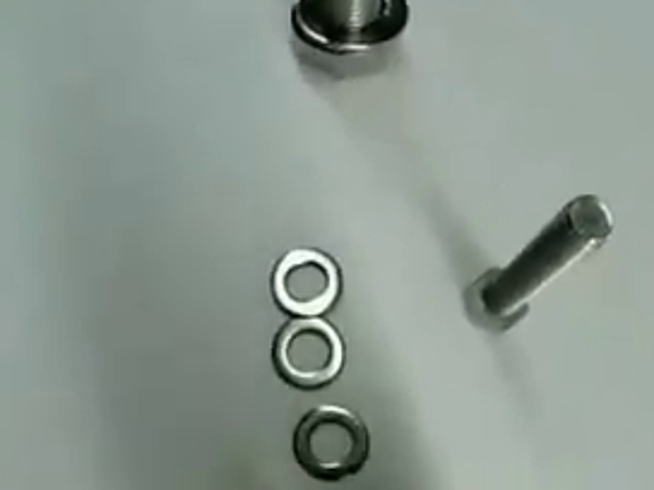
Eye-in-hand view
A gripper closing on the small washer at <304, 308> needs an opening of about 1.8 centimetres.
The distance from the camera to the small washer at <304, 308> is 13.7 centimetres.
